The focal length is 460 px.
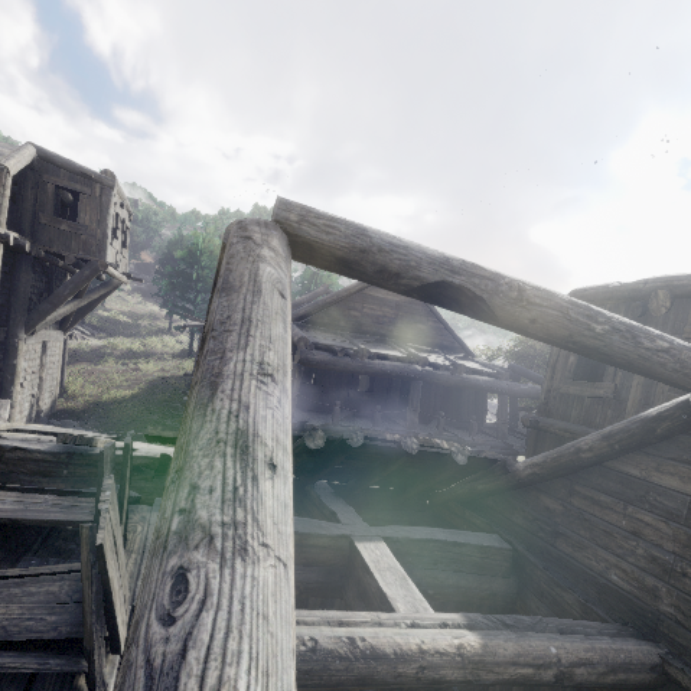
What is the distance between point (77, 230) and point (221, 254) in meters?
14.4

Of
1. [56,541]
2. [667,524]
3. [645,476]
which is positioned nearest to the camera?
[56,541]

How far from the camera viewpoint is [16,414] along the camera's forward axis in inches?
592

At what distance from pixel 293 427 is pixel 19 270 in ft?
32.3

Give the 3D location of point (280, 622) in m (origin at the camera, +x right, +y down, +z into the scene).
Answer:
(-0.17, 0.74, 1.19)

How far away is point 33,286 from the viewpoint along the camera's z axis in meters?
15.9

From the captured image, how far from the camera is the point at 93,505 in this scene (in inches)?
160

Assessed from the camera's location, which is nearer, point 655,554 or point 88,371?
point 655,554

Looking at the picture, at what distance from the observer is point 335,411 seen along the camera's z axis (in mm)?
15246

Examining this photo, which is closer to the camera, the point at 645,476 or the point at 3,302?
the point at 645,476

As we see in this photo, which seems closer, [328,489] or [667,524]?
[667,524]

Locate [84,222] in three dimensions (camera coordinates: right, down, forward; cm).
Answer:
(-850, -396, 1545)

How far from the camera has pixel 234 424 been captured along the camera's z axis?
166 centimetres

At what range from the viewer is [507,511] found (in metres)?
6.82

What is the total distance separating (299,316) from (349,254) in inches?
552

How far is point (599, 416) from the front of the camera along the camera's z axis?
28.4 feet

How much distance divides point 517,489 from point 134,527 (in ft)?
17.0

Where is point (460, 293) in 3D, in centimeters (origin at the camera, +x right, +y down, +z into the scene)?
(96, -42, 383)

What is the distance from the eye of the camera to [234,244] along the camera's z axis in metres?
3.01

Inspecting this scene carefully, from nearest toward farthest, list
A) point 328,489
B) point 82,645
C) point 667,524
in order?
1. point 82,645
2. point 667,524
3. point 328,489

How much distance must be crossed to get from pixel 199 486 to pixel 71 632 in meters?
1.86

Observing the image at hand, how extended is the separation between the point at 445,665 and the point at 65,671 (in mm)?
2672

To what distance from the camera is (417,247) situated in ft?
12.3
